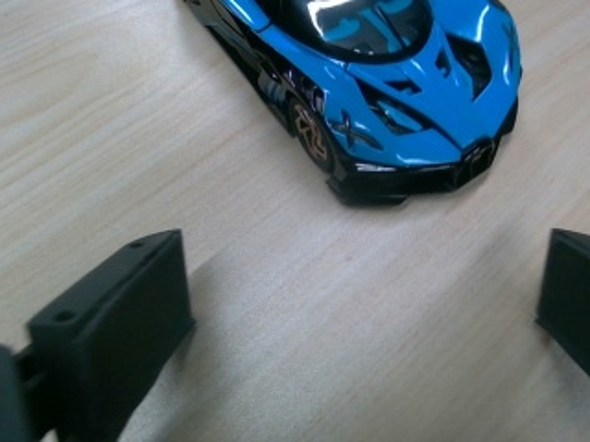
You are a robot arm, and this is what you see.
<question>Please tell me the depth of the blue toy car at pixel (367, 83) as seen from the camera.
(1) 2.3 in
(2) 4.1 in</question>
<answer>(2) 4.1 in</answer>
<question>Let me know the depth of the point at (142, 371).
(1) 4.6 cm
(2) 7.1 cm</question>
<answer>(2) 7.1 cm</answer>
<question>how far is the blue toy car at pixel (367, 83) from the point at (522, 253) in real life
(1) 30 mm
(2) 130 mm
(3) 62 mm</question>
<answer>(3) 62 mm</answer>
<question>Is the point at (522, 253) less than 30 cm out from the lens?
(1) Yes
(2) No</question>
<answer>(1) Yes</answer>
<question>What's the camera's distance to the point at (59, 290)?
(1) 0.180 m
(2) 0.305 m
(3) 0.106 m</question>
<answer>(3) 0.106 m</answer>
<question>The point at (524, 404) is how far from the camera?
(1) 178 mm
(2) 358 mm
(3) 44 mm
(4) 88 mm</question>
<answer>(4) 88 mm</answer>
